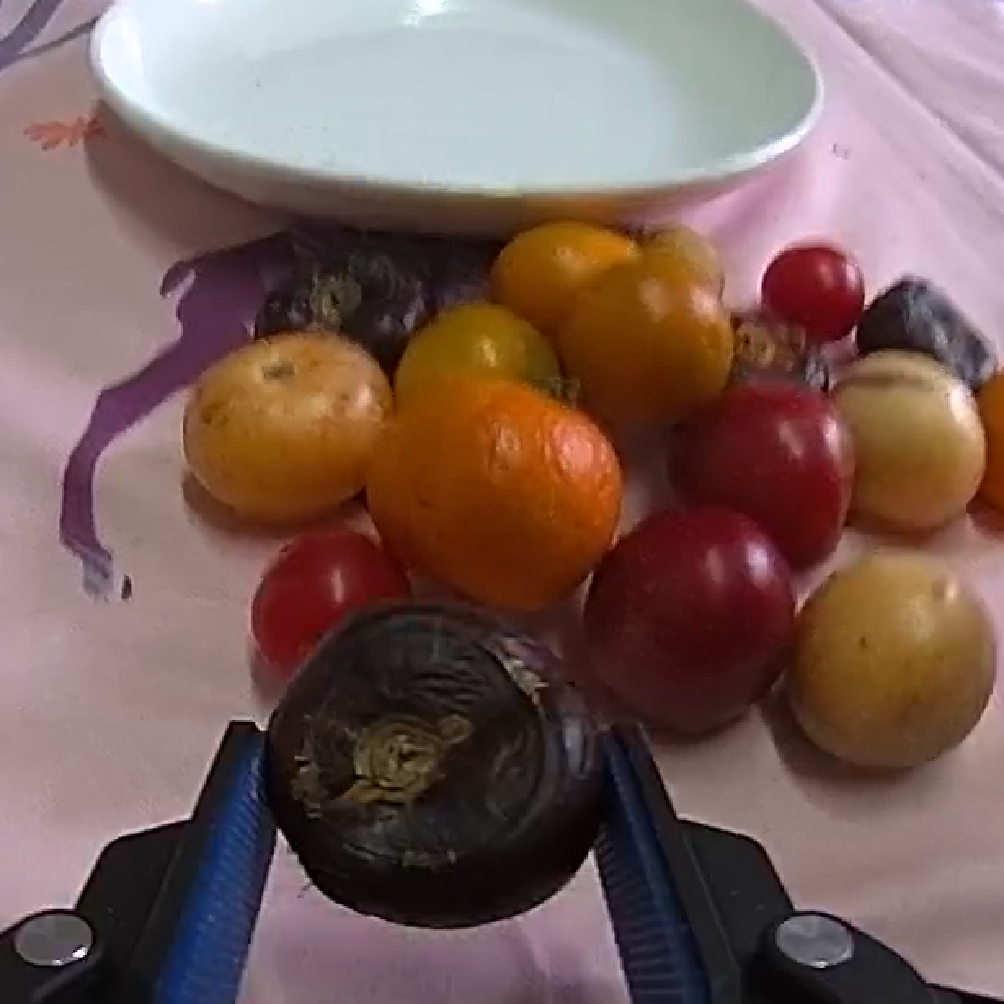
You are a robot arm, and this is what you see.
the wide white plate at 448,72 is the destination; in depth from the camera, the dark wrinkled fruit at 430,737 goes farther
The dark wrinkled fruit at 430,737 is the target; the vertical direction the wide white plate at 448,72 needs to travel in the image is down.
